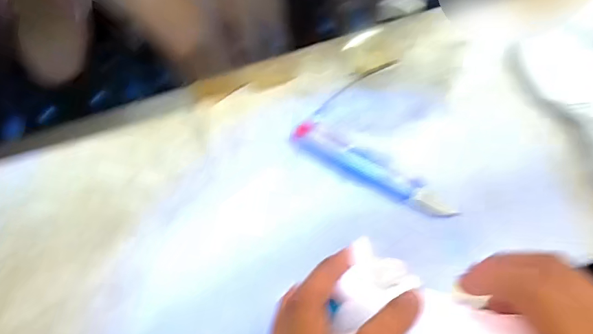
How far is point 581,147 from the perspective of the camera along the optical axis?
414 millimetres

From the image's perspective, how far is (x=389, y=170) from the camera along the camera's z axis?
1.363 feet

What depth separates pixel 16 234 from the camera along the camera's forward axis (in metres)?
0.421

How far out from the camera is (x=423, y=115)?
0.440 m

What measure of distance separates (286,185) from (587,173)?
277mm

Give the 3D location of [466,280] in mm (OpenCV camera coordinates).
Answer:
(105, 69, 275)

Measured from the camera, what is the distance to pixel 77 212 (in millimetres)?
426

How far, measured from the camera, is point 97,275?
0.405 metres

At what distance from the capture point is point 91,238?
41.7 centimetres

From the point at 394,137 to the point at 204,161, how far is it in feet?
0.608

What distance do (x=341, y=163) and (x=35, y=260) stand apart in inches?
11.68

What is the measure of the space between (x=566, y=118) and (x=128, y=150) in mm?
427

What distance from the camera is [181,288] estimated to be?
0.399m

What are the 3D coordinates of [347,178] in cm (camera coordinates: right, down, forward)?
(4.7, 1.0, 41.3)

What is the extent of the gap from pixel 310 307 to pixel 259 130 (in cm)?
20.4

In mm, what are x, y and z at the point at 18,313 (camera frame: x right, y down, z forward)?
(-246, 129, 398)

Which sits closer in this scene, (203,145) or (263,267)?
(263,267)

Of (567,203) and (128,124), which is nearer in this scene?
(567,203)

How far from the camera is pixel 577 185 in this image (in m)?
0.410

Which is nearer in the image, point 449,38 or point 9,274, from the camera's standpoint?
point 9,274

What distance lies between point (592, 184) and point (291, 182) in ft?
0.906
